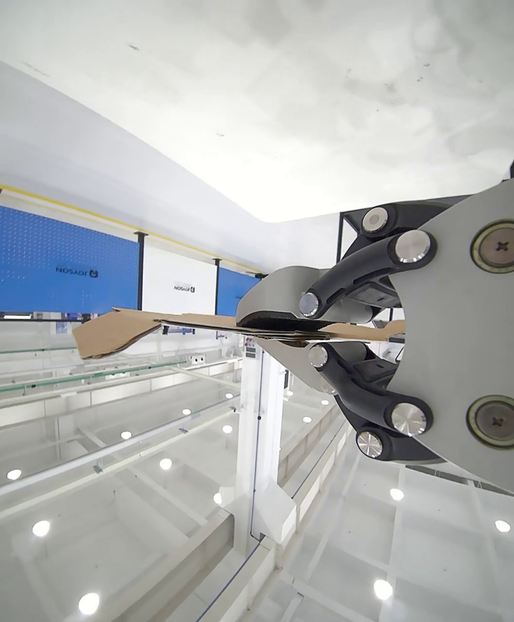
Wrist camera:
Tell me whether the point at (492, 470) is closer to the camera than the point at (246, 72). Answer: yes
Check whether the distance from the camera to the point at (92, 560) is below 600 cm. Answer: yes
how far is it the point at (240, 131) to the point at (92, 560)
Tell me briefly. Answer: Looks like 445 cm.
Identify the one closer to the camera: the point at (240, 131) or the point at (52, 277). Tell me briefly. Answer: The point at (240, 131), by the look of it.
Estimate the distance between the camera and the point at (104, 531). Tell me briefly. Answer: Roughly 302 cm.
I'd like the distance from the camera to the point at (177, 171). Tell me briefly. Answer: Roughly 166 cm from the viewpoint.
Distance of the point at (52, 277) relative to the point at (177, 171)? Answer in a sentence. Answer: They're about 176 cm apart.
